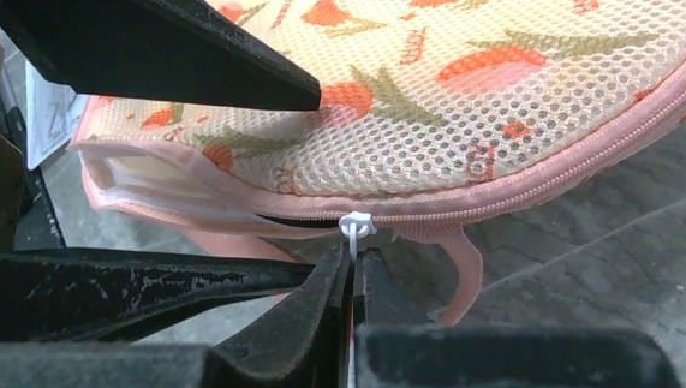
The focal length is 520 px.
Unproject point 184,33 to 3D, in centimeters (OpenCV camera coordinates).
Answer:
(-3.7, -3.8, 12.6)

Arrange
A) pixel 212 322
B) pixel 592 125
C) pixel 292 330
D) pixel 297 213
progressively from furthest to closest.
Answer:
pixel 212 322, pixel 297 213, pixel 592 125, pixel 292 330

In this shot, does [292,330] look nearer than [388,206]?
Yes

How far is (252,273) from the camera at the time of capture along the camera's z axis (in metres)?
0.124

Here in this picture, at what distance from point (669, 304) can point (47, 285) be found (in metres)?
0.171

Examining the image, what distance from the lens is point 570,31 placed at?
0.138 m

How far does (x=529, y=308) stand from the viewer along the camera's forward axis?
0.183m

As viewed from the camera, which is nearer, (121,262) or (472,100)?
(121,262)

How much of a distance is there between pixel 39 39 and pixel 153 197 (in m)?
0.071

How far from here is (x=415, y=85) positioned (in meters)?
0.150

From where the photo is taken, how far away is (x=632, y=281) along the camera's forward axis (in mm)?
168

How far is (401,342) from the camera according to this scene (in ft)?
0.110

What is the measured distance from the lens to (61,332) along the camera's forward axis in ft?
0.298

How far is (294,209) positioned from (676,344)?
0.413 ft

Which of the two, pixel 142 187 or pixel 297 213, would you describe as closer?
pixel 297 213

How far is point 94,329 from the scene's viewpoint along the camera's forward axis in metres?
0.096

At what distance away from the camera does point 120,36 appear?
0.128 metres

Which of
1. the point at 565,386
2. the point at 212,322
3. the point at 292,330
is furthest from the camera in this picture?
the point at 212,322

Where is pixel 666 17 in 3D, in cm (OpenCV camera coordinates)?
(8.2, -4.5, 12.6)

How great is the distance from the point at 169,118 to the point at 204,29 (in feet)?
0.238

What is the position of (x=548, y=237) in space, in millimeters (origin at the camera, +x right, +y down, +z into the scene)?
(76, 16, 187)

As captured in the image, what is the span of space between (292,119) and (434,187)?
57 mm

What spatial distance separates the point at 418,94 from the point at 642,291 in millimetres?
100
